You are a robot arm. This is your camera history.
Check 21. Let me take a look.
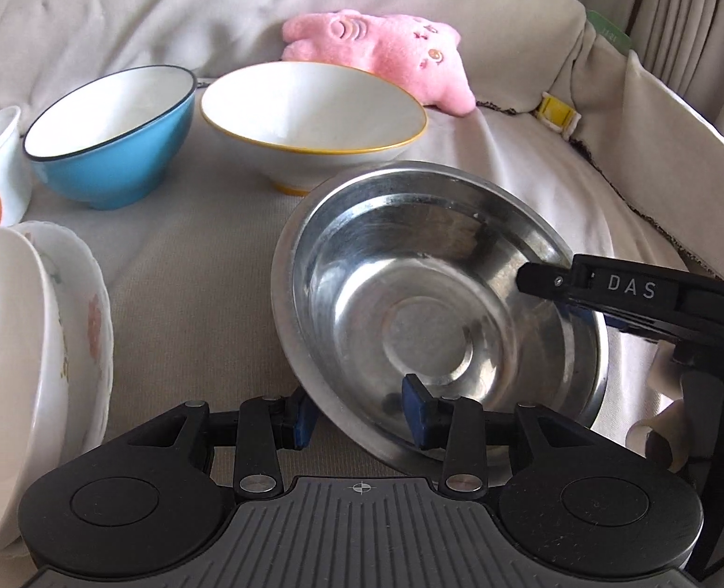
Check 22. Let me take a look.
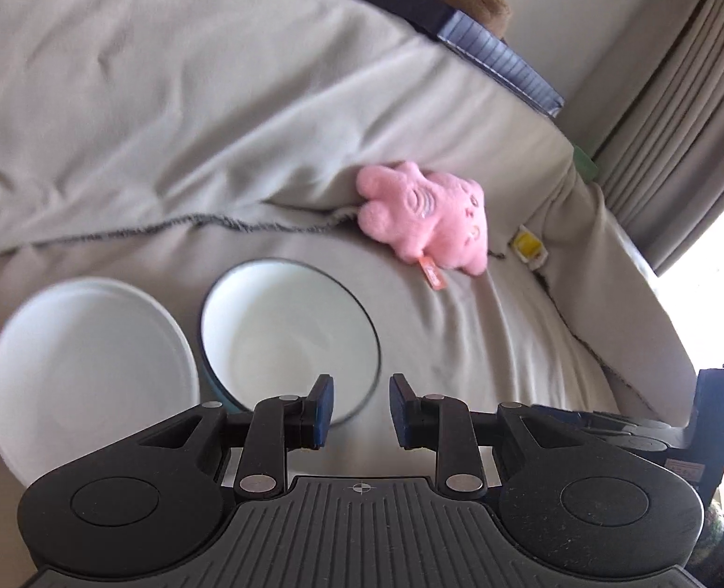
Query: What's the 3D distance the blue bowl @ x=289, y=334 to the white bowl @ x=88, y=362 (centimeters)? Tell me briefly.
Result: It comes to 17.7 cm.
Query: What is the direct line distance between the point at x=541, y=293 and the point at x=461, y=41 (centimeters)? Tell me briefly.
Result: About 52.9 cm apart.
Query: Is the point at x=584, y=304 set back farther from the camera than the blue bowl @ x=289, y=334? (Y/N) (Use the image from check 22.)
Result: Y
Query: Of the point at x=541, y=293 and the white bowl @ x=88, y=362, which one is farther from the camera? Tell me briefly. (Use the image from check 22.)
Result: The point at x=541, y=293 is further away.
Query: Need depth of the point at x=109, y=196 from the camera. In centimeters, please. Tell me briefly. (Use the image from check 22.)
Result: Depth: 28.7 cm.
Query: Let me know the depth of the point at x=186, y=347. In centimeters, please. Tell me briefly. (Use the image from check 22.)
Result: 18.9 cm from the camera.
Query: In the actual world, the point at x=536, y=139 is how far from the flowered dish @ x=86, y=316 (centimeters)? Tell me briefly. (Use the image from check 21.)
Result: My estimate is 53.9 cm.
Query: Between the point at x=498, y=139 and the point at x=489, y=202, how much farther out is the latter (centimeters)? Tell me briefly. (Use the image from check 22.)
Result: The point at x=489, y=202 is farther by 10.7 cm.
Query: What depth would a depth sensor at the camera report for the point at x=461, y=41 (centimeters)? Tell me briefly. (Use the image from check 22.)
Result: I'd estimate 33.1 cm.
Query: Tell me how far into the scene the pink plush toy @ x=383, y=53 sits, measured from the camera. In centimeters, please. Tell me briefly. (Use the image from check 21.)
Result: Somewhere near 33.1 cm.
